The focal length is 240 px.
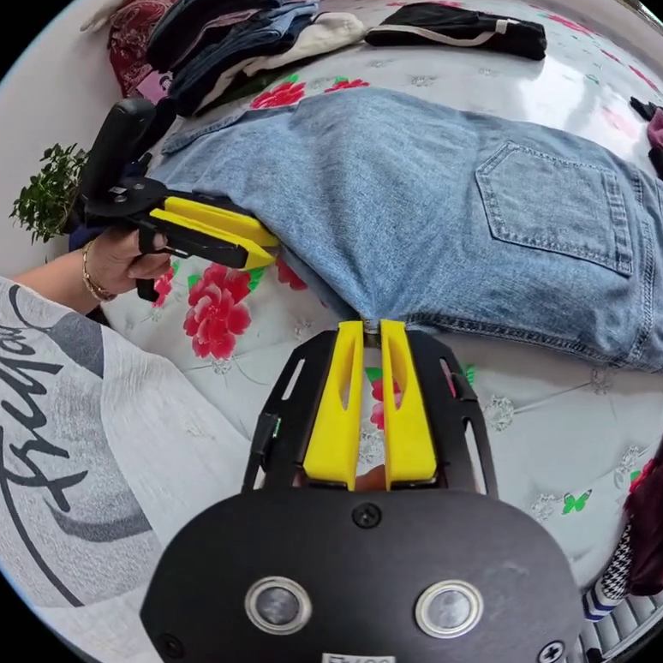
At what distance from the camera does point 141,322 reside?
43.1cm

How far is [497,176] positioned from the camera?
7.90 inches

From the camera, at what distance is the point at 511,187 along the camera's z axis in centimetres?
19.2

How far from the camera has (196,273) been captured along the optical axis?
15.10 inches

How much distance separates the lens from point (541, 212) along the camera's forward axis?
17.0 cm

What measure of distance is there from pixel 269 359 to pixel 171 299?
263 mm

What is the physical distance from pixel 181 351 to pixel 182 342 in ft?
0.051

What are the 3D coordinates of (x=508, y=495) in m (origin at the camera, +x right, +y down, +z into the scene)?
(0.151, 0.147, 0.144)

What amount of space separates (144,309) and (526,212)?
2.179 feet

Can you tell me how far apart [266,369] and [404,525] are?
268mm

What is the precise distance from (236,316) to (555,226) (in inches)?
15.87

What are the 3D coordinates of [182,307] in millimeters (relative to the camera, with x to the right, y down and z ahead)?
(-261, -40, 378)

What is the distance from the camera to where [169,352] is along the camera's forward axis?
368mm

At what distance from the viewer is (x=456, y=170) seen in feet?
0.713

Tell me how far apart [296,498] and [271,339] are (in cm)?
25.5

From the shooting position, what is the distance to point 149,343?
0.400 metres

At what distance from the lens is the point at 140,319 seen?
0.434m

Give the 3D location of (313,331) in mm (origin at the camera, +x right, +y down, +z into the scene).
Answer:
(-21, -1, 272)
